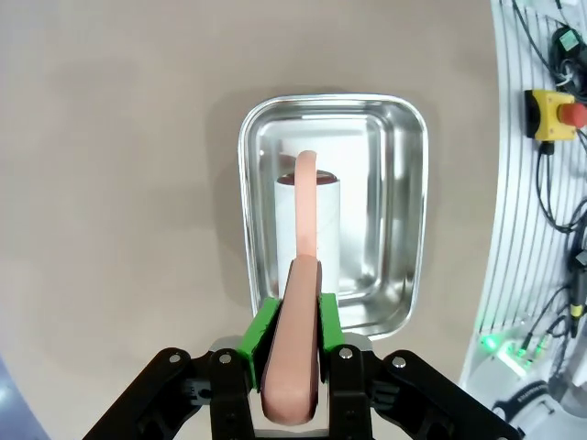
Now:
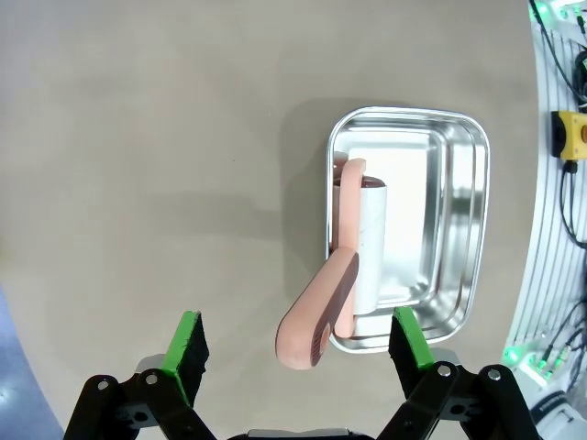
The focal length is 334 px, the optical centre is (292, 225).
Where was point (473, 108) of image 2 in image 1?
[420, 89]
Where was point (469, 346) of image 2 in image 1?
[428, 337]
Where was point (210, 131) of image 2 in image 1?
[141, 130]
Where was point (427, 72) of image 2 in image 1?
[365, 54]
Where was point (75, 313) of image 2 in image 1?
[37, 309]
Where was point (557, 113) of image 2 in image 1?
[530, 92]
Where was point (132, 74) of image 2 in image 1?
[69, 80]
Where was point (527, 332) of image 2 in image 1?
[505, 319]
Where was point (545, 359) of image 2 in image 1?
[524, 348]
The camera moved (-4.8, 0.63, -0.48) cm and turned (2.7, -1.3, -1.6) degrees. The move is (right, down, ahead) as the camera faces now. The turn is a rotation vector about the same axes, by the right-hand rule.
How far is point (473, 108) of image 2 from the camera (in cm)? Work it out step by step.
Same point in image 1: (420, 89)
Lens distortion: too large to triangulate
Estimated depth ~ 26.2 cm
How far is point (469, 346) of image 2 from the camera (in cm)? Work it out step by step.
Same point in image 1: (428, 337)
Lens distortion: too large to triangulate
Estimated depth ~ 32.7 cm
